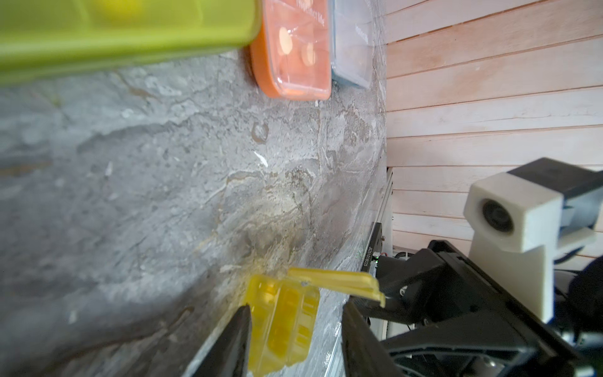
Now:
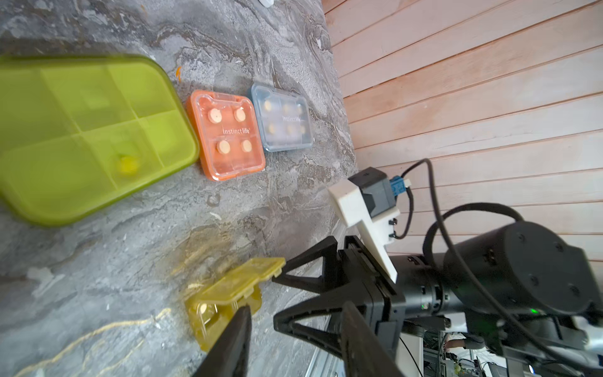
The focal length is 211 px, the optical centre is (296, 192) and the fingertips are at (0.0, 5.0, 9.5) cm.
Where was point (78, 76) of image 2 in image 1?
out of view
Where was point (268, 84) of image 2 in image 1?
out of view
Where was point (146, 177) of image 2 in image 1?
[163, 30]
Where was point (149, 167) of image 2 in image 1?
[170, 12]
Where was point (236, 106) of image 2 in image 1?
out of view
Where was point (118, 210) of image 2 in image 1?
[92, 104]
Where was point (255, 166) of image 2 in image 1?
[321, 89]
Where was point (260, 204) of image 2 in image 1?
[310, 154]
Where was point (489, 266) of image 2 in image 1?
out of view
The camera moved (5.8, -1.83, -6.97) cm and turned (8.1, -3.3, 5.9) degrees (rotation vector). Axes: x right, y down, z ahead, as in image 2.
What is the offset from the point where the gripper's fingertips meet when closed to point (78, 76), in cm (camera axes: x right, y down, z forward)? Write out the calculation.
In image 1: out of view, so can't triangulate
Estimated depth ≈ 10.6 cm
Right of the camera ≈ -11.0 cm
Down from the camera ≈ -5.5 cm
From the fingertips = (right, down, depth) − fingertips = (-11.0, -5.5, 10.6) − (0.0, 5.0, 9.5) = (-11.0, -10.5, 1.1) cm
Is that point where the fingertips would close? no
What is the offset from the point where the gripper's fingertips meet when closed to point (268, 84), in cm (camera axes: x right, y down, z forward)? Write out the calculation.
In image 1: out of view, so can't triangulate
Estimated depth ≈ 26.5 cm
Right of the camera ≈ -3.4 cm
Down from the camera ≈ -12.7 cm
From the fingertips = (right, down, depth) − fingertips = (-3.4, -12.7, 26.5) − (0.0, 5.0, 9.5) = (-3.4, -17.7, 17.0) cm
Is that point where the fingertips would close? no
